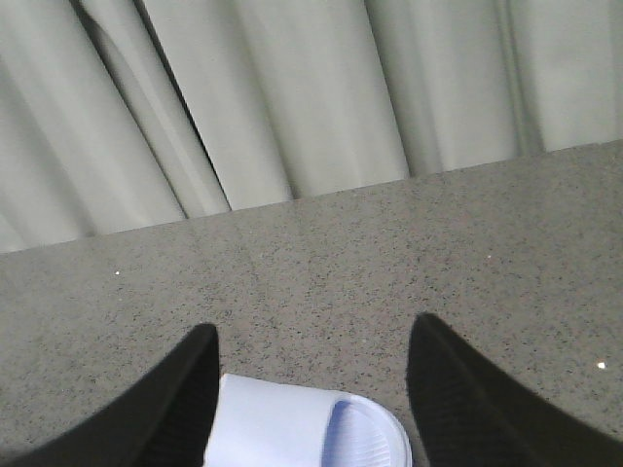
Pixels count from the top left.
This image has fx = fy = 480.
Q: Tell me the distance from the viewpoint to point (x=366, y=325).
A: 418 millimetres.
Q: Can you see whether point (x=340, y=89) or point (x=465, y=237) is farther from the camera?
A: Point (x=340, y=89).
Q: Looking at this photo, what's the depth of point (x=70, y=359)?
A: 491 millimetres.
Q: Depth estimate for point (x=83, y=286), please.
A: 623 millimetres.
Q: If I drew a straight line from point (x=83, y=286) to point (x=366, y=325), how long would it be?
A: 403 millimetres.
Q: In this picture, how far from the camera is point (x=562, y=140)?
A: 597 millimetres.
